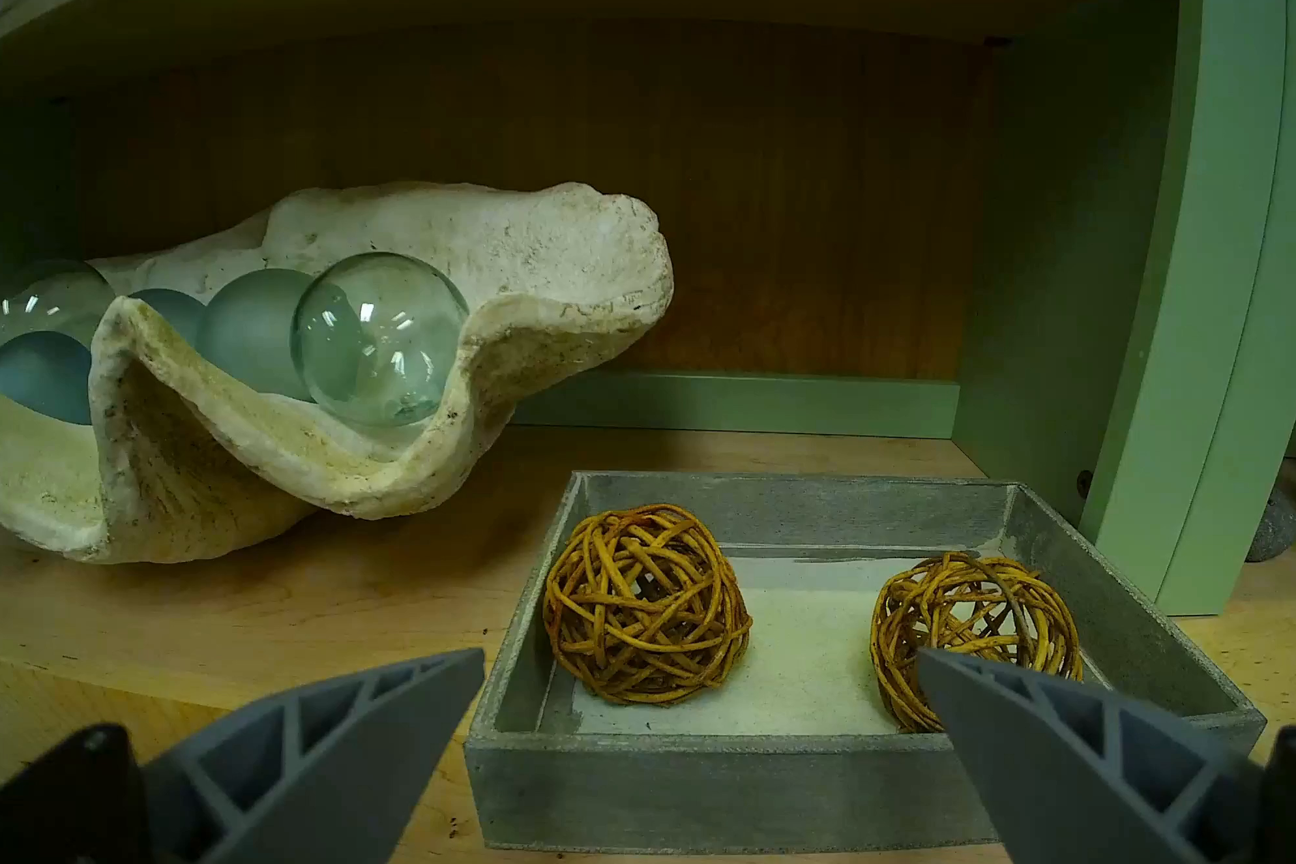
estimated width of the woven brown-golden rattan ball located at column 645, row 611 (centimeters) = 7.6
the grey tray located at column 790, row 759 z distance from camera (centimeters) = 18.6
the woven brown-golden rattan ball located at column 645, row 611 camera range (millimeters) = 232
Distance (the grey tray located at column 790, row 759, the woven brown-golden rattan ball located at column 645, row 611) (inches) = 2.9
